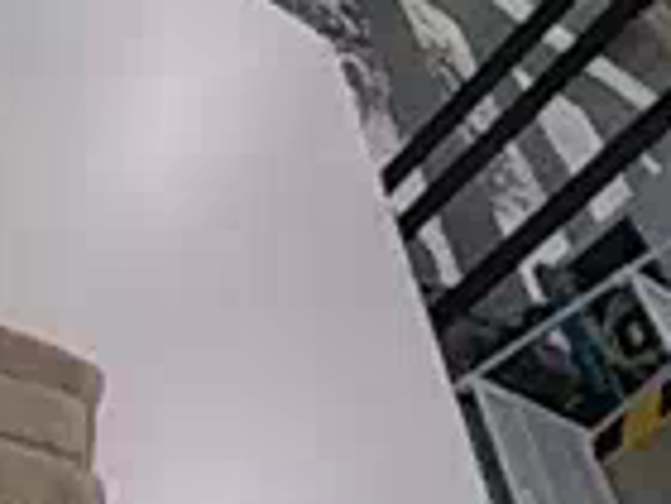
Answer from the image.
From where this photo was taken, how far away is the spot at pixel [122, 458]?
It's 0.37m away.
From where this photo was taken, how far away is the spot at pixel [596, 26]?
It's 2.38m away.
From where this photo was taken, how far away is the spot at pixel [505, 64]?
It's 2.14m away.
From where this photo was taken, how far away is the spot at pixel [654, 434]?
It's 2.40m away.
From where this photo was taken, how far away is the spot at pixel [577, 122]?
It's 5.10m away.
